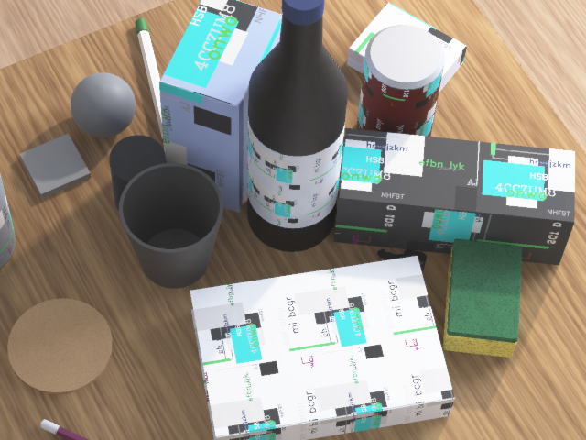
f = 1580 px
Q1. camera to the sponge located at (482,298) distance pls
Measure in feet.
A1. 4.2

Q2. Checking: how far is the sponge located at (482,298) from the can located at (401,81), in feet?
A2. 0.6

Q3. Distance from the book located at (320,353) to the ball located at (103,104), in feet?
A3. 1.0

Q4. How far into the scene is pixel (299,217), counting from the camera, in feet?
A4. 4.2

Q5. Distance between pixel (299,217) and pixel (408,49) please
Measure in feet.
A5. 0.5

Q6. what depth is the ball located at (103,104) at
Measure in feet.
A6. 4.4

